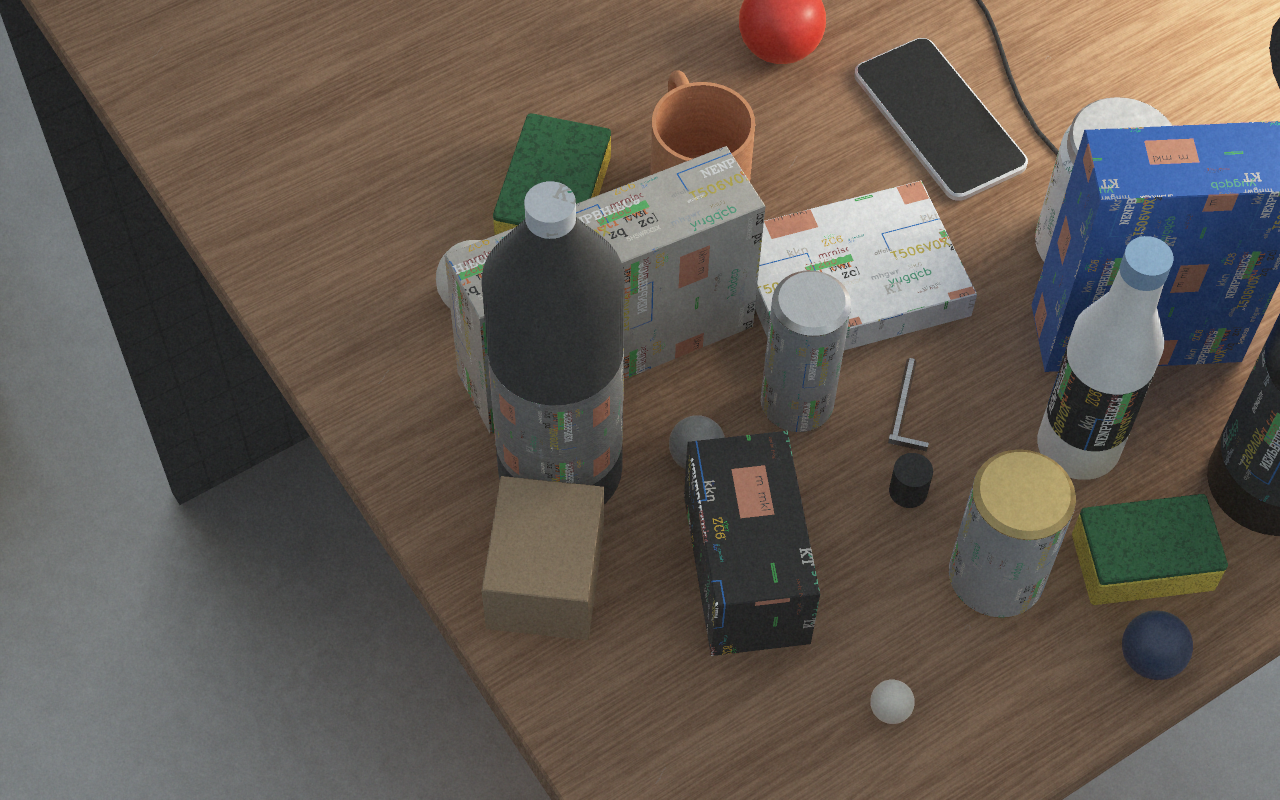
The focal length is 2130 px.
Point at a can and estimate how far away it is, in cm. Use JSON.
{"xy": [804, 350], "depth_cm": 143.0}
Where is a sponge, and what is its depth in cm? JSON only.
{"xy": [1149, 549], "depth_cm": 143.8}
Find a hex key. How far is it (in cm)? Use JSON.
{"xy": [902, 410], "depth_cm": 152.9}
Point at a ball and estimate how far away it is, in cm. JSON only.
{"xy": [892, 701], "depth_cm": 138.8}
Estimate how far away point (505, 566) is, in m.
1.400
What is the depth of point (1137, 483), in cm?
150.8
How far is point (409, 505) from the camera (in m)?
1.491
